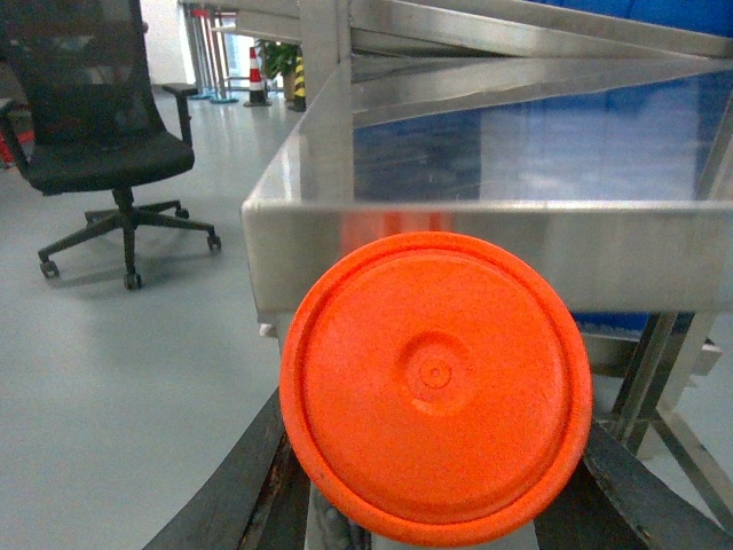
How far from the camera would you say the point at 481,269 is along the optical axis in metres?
0.070

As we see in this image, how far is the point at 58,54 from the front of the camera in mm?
1587

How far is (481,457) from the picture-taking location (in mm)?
65

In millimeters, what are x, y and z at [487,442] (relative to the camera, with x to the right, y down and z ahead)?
(16, 22, 65)

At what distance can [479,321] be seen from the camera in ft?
0.223

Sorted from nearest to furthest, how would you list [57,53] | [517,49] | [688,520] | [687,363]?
[688,520] < [517,49] < [687,363] < [57,53]

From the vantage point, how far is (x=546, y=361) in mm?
67

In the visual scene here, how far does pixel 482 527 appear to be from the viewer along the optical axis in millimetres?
62

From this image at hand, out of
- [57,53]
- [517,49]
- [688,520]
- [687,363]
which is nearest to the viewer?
[688,520]

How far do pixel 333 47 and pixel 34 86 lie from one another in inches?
59.44

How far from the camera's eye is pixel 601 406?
1.178 metres

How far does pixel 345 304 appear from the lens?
0.230 ft

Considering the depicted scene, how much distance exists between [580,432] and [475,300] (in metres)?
0.023

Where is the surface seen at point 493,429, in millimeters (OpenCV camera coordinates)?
(17, 21, 66)

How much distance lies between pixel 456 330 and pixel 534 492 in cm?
2.5

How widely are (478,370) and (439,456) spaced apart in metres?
0.013

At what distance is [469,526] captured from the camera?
6.2 cm

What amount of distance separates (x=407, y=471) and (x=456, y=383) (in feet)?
0.047

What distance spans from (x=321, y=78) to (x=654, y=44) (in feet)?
1.590

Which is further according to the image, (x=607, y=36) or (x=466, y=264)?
(x=607, y=36)

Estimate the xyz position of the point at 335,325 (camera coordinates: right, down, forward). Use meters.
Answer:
(-0.006, 0.006, 0.069)

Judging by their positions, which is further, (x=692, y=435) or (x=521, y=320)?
(x=692, y=435)
